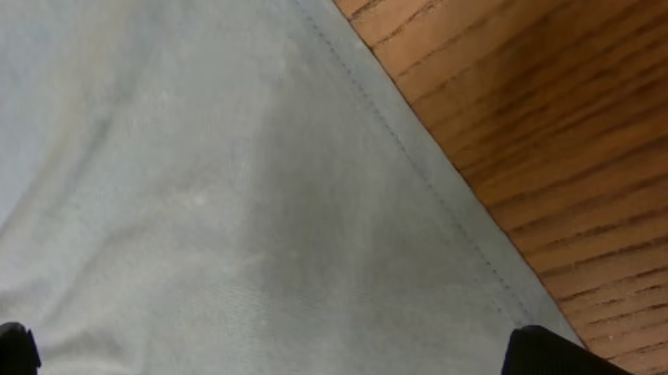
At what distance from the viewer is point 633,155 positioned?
149 mm

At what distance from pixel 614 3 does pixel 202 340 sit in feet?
0.593

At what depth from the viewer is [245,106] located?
0.169 m

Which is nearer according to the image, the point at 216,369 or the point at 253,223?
the point at 253,223

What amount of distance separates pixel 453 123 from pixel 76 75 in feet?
0.449

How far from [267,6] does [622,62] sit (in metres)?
0.101

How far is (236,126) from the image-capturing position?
172 mm

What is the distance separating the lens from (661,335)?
0.163 m

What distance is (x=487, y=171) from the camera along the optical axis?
158 mm

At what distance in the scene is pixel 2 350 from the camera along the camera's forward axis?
0.257 ft

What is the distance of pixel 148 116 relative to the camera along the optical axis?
17.8cm

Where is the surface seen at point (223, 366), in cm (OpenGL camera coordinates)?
(-4.6, -7.4, -20.6)

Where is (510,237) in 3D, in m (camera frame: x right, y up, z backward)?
(0.054, -0.015, -0.164)

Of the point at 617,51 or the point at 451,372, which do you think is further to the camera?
the point at 451,372

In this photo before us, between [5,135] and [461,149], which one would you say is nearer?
[461,149]

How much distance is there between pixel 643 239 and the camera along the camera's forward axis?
0.509ft

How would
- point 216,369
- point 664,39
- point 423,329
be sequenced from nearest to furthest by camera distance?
point 664,39
point 423,329
point 216,369

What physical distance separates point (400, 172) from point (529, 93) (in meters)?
0.043

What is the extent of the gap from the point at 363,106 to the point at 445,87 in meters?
0.025

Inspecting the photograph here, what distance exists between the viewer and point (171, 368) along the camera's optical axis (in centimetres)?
21.3

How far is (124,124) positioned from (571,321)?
0.544ft

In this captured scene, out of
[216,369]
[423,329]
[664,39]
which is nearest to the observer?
[664,39]

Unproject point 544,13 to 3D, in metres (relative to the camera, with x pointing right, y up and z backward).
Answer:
(0.056, 0.047, -0.142)
